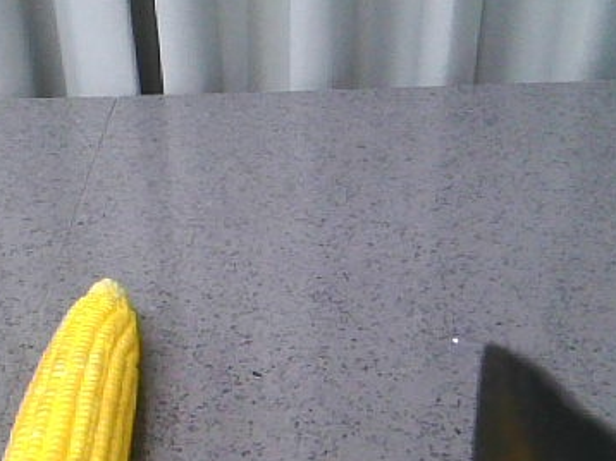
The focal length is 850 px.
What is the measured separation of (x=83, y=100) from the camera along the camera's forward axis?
72.0 cm

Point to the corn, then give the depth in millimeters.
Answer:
[71, 441], 330 millimeters

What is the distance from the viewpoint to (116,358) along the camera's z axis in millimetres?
382

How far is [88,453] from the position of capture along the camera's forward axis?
329 mm

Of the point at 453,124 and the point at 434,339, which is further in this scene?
the point at 453,124

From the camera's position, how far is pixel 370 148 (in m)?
0.645

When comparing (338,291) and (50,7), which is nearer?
(338,291)

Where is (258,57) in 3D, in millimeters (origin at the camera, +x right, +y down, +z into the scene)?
(-43, -152, 741)

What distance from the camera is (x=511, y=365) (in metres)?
0.121

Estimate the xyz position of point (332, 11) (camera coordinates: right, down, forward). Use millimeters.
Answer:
(21, -184, 714)

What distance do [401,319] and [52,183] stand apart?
0.279m

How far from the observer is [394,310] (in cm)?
48.0

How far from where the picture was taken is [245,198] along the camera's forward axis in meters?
0.583

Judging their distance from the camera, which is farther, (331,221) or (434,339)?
(331,221)

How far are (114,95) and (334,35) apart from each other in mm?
199

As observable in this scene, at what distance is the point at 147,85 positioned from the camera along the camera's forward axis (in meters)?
0.750

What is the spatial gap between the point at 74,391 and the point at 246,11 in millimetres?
450

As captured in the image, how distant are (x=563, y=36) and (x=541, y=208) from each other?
0.790ft
